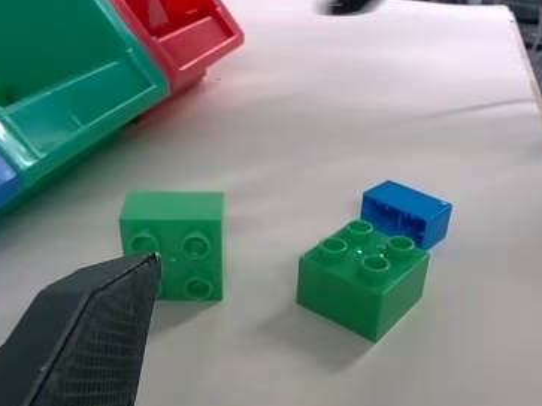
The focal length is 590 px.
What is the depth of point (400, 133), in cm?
34.5
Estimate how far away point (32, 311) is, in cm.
7.3
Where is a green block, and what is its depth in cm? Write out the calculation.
Position in the image: (362, 278)
Opposite edges: (311, 250), (416, 302)
Size in pixels = √((416 - 311)² + (302 - 250)²) = 117 px
True size ≈ 4.0 cm
Distance from the camera = focal length × true size / size in pixels = 590 × 4.0 / 117 = 20.2 cm
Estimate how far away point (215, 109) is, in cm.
36.5
